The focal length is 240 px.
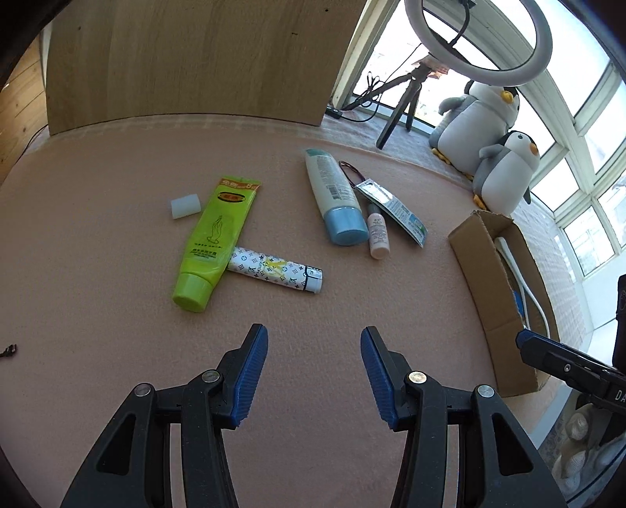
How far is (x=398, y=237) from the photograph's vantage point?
11.02 inches

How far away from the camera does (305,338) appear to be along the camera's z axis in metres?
0.19

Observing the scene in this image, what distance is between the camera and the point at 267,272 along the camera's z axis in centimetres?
19.6

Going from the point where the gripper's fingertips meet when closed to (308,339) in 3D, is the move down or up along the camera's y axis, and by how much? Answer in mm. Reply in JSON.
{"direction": "down", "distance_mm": 25}

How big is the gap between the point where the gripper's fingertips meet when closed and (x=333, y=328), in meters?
0.07

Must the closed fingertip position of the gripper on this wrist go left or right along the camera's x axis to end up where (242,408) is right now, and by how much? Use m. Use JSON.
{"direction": "left", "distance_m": 0.024}

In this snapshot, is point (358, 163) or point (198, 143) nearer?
point (198, 143)

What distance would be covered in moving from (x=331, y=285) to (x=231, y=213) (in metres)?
0.11

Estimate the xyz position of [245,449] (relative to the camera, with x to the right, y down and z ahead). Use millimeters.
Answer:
(-50, 134, 133)

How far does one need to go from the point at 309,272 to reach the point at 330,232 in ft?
0.16

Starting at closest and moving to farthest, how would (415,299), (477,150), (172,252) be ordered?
(172,252), (415,299), (477,150)

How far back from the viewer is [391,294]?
9.32 inches

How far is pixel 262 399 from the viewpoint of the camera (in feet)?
0.51

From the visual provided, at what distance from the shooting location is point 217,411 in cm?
6.2

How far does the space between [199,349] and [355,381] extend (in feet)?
0.42

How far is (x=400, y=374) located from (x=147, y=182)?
0.945 ft

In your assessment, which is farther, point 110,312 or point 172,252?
point 172,252

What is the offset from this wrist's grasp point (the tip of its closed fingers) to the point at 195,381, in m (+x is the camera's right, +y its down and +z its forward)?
(-0.041, 0.005, -0.061)

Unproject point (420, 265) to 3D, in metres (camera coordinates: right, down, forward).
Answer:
(0.128, -0.001, 0.270)

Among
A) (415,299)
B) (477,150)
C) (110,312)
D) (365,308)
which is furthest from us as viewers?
(477,150)

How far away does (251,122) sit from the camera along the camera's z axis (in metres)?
0.32

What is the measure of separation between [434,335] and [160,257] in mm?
281

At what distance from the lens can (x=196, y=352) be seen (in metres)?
0.16

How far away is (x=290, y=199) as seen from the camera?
256 millimetres

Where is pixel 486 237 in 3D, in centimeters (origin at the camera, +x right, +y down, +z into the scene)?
(21.7, -3.7, 24.6)
